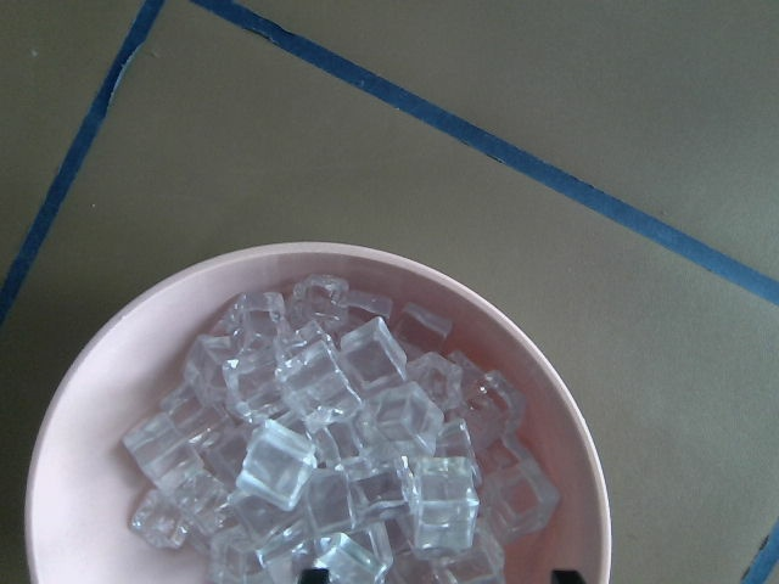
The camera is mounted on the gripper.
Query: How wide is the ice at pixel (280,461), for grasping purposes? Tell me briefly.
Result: In reality, the ice at pixel (280,461) is 2.3 cm wide.
